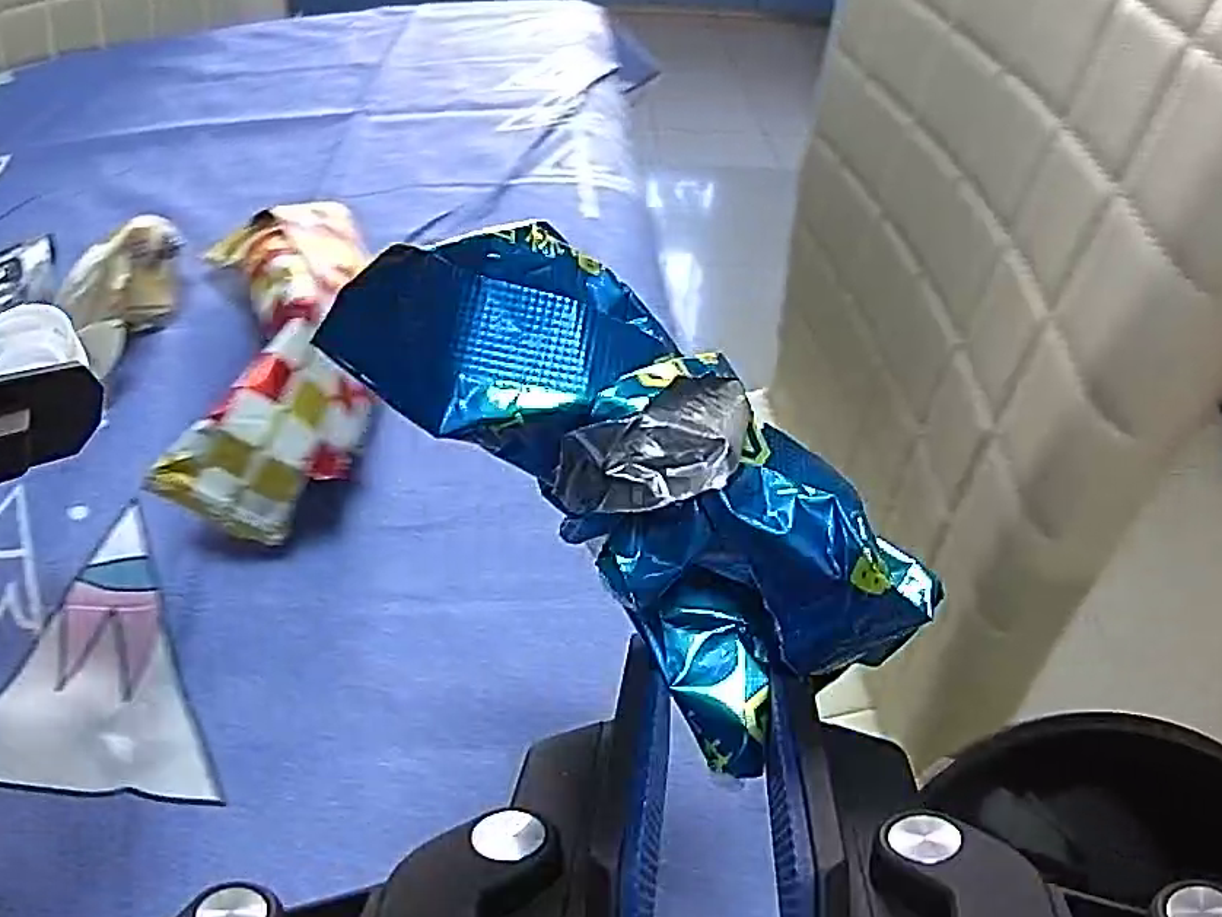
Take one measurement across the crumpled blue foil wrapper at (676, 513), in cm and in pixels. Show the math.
True span ≈ 7.1 cm
Edges: (426, 246), (828, 675)
Apparent span = √((828 - 426)² + (675 - 246)²) = 588 px
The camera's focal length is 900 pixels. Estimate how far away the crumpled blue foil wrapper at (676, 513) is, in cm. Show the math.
Distance from the camera = focal length × true span / apparent span = 900 × 7.1 / 588 = 10.9 cm
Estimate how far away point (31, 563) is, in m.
0.225
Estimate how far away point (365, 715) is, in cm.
21.1
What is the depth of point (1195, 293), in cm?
26.8
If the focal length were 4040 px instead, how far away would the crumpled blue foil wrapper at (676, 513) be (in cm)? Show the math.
Distance from the camera = focal length × true span / apparent span = 4040 × 7.1 / 588 = 48.8 cm
